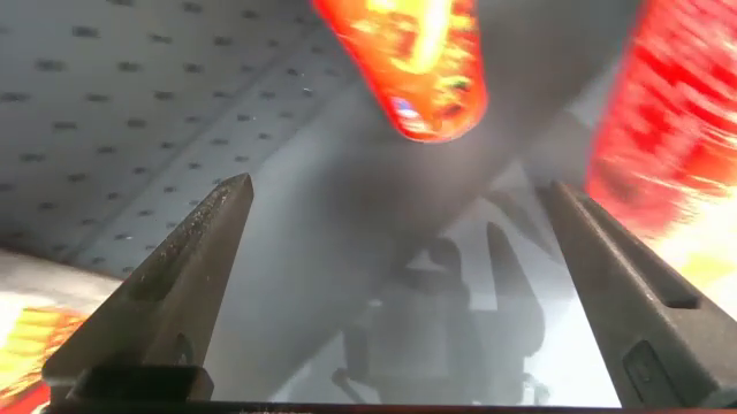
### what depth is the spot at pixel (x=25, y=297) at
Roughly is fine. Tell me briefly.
It's 21 cm away.

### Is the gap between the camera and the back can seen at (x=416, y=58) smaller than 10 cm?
no

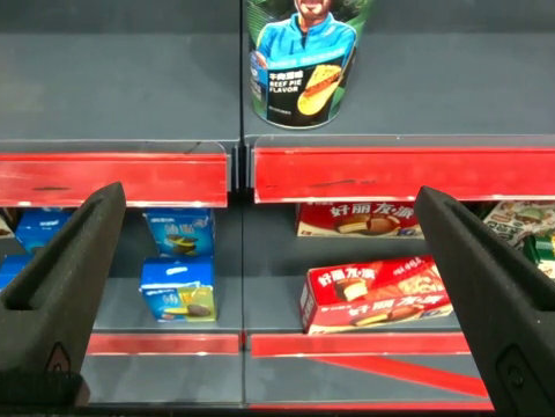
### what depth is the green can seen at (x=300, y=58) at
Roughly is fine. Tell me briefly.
It's 21 cm away.

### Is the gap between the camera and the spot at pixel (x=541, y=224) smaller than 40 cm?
no

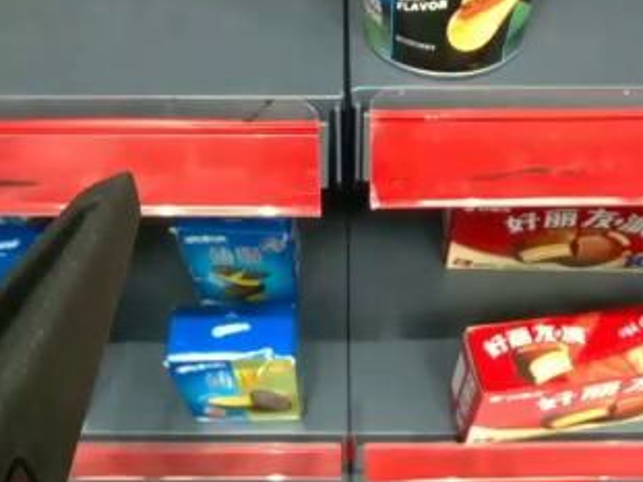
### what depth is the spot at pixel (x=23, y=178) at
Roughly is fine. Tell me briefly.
It's 27 cm away.

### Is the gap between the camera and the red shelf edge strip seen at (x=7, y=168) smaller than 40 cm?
yes

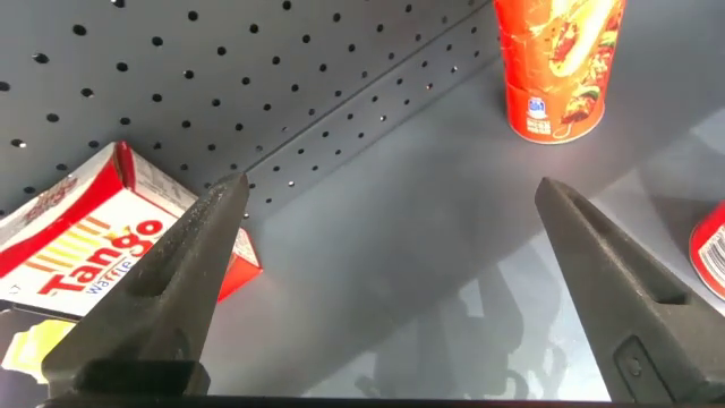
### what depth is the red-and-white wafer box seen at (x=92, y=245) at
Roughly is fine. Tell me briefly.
It's 21 cm away.

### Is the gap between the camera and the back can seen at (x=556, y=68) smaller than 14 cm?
no

